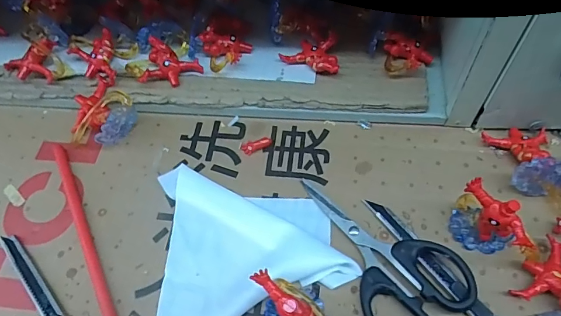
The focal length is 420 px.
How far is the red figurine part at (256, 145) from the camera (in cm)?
32.1
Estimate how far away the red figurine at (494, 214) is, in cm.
25.6
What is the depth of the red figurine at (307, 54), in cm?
34.0
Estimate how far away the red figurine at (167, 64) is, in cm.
33.7
